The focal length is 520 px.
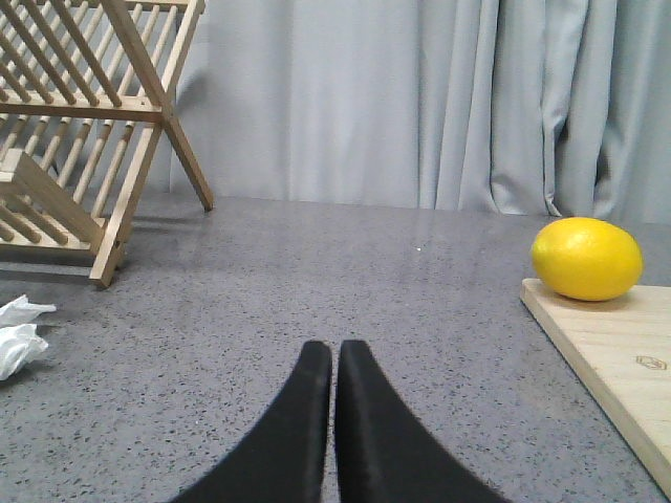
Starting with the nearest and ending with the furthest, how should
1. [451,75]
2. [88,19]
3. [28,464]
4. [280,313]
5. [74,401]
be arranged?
[28,464] → [74,401] → [280,313] → [88,19] → [451,75]

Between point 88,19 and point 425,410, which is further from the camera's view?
point 88,19

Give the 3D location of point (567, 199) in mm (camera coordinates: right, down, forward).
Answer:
(339, -45, 762)

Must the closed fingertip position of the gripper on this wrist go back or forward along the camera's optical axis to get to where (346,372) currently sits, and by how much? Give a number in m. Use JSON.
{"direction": "back", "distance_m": 0.020}

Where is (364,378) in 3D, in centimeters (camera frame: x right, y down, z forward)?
(0.5, 2.7, 9.4)

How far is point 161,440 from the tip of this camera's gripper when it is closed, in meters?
0.173

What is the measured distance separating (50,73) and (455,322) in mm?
400

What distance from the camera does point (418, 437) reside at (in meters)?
0.077

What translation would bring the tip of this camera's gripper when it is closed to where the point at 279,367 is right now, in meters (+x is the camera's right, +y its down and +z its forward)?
(-0.035, 0.052, 0.204)

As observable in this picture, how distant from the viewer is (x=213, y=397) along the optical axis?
287 millimetres

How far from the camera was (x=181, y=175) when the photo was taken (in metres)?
0.758

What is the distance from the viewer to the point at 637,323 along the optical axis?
1.208 ft

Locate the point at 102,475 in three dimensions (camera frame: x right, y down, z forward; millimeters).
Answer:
(-102, 107, 228)

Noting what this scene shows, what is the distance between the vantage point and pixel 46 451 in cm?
24.1

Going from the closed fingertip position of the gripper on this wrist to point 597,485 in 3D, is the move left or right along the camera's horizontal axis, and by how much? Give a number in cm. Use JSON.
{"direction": "right", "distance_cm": 11.9}

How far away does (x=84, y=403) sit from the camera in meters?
0.277

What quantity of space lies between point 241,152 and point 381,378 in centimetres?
68.3

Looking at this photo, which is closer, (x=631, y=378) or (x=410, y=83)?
(x=631, y=378)

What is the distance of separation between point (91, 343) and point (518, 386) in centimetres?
27.0

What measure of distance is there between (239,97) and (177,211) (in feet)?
0.596

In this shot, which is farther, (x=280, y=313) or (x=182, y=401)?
(x=280, y=313)

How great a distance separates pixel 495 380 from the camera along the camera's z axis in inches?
12.52

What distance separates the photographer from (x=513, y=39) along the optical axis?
68.6cm

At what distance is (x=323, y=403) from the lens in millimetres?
86

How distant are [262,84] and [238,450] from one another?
27.30 inches

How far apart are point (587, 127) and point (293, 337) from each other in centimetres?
55.3

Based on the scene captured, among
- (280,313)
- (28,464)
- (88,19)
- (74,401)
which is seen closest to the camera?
(28,464)
